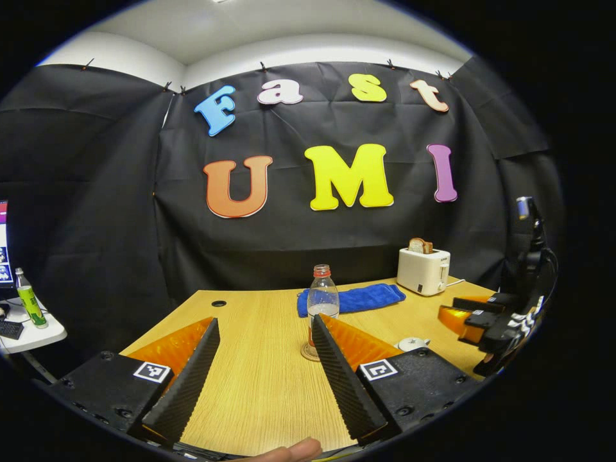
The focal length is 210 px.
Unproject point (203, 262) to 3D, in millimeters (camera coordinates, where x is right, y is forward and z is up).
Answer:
(-417, 735, -143)

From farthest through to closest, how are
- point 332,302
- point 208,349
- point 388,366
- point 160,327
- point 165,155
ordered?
point 165,155
point 160,327
point 332,302
point 208,349
point 388,366

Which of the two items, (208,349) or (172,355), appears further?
(208,349)

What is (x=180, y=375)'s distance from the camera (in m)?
0.058

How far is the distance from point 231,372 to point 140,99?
1285mm

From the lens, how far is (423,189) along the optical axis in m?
0.752

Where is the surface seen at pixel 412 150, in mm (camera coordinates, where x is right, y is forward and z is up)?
(480, 758, 394)

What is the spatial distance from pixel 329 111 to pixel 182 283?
42.29 inches

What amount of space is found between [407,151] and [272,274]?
81.4 centimetres

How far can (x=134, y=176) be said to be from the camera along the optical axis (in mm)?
586

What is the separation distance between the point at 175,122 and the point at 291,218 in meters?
0.826

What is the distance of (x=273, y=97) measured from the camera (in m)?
0.767

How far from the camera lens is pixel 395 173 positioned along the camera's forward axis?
2.489 feet

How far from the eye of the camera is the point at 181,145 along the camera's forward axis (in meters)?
0.733

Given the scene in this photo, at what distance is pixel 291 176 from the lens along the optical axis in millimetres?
753

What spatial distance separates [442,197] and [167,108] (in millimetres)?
1448

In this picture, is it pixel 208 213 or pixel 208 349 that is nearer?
pixel 208 349

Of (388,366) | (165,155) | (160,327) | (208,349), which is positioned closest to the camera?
(388,366)

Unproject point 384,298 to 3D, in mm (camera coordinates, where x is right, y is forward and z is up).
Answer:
(243, 574, -228)

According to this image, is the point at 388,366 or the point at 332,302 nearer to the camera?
the point at 388,366

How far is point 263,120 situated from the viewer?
0.771 m

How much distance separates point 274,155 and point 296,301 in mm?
623

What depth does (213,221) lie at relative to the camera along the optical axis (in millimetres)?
728
